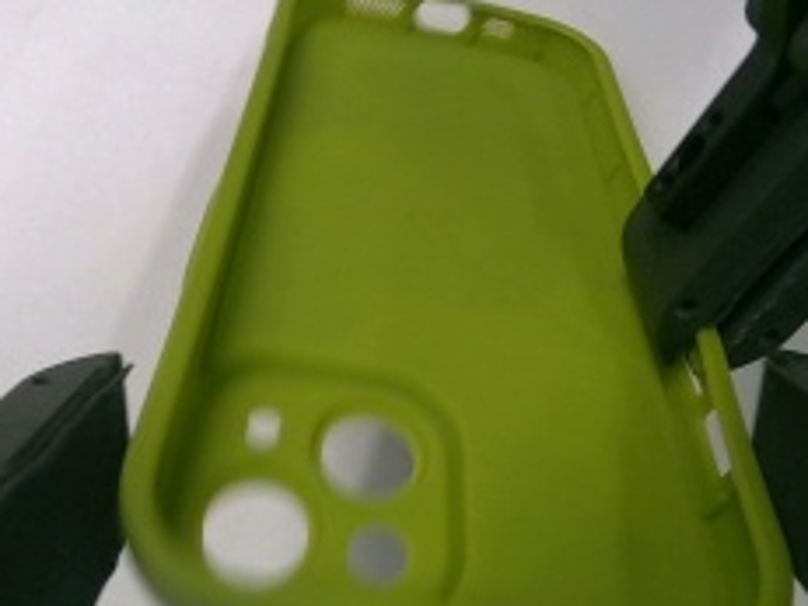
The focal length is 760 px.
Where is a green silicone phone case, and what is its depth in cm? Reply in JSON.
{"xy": [554, 548], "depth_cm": 8.4}
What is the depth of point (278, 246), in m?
0.11
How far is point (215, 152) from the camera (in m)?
0.21
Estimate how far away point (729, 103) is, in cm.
10.0
